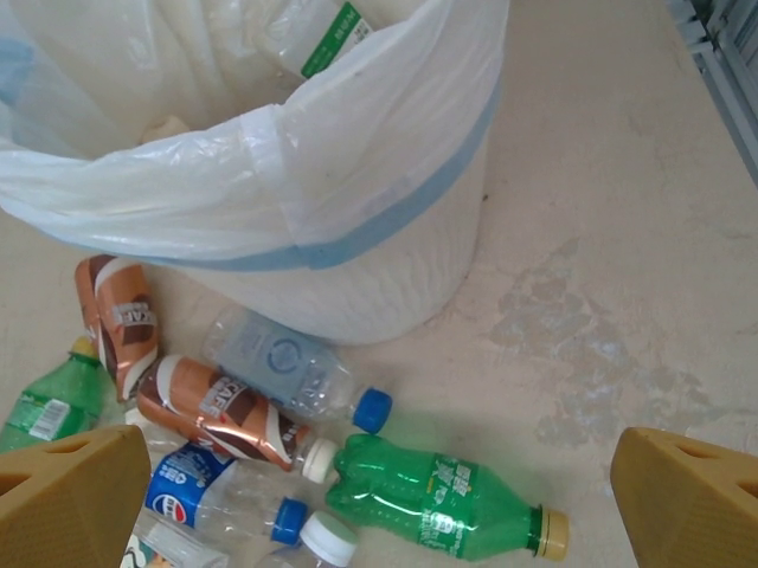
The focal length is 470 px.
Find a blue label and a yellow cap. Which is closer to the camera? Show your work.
Blue label: pixel (185, 473), depth ~ 34.0 cm
Yellow cap: pixel (553, 539), depth ~ 29.3 cm
Compare the depths: 29.3 < 34.0
Closer: yellow cap
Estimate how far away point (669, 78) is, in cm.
44.2
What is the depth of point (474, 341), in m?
0.39
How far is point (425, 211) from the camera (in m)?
0.22
